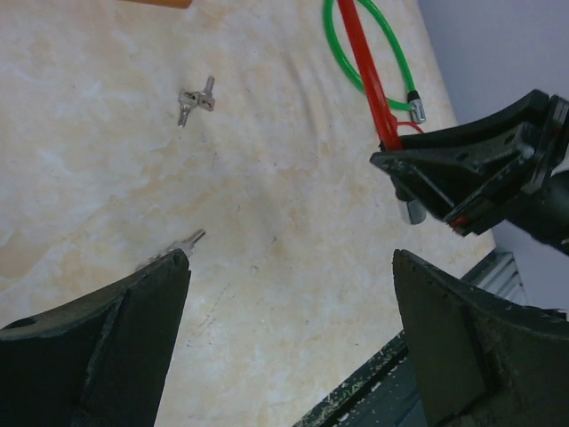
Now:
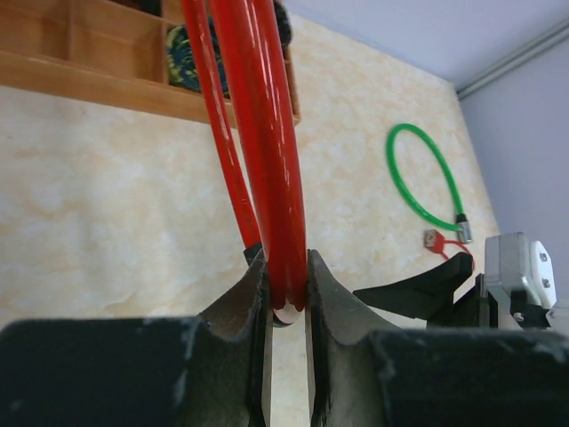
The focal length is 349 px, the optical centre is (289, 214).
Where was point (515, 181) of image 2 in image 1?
[466, 49]
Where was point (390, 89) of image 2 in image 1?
out of view
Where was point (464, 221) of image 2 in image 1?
[416, 98]
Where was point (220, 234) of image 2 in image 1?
[125, 143]
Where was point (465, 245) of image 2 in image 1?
[419, 125]
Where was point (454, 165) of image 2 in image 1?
[402, 35]
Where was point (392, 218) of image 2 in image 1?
[338, 102]
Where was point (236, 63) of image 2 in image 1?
moved
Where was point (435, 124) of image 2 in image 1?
out of view
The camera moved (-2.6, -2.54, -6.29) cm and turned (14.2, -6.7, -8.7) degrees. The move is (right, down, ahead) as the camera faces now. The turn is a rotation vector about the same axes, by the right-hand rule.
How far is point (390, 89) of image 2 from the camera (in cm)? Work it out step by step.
Match in image 1: out of view, so can't triangulate
Depth ≈ 69.2 cm
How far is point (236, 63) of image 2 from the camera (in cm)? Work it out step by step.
Match in image 1: it moved, so can't triangulate
Depth ≈ 8.4 cm
